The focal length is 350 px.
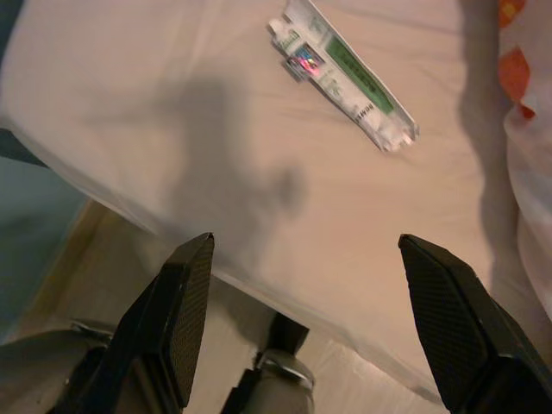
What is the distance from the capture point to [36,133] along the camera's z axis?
27.2 centimetres

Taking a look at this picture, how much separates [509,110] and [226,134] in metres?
0.19

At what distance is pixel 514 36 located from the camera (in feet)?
0.72

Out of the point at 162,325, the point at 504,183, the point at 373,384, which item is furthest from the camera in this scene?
the point at 373,384

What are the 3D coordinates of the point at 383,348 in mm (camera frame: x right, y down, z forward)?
(65, 88, 209)

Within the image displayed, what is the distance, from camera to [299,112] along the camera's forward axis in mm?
245

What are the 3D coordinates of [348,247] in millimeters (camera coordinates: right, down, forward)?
(46, 29, 221)

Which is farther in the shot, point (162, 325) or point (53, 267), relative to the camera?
point (53, 267)

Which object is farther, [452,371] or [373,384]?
[373,384]

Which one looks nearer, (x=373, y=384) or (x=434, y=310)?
(x=434, y=310)

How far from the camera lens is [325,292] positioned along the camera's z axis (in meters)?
0.22

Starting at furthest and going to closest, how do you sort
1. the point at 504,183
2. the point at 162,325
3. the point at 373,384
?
1. the point at 373,384
2. the point at 504,183
3. the point at 162,325

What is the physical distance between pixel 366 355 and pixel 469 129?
160 mm

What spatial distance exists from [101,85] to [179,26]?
7.7 cm

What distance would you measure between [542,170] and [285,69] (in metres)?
0.18

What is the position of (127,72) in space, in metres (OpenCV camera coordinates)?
(-0.116, -0.102, 0.270)

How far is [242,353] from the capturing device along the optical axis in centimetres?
69.2

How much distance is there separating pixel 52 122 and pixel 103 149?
5.3 cm

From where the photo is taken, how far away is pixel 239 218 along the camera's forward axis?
23.4cm

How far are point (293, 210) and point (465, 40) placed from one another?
0.17 m

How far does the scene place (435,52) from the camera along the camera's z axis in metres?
0.24

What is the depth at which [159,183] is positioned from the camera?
0.807 ft

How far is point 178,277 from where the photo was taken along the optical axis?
0.08 metres
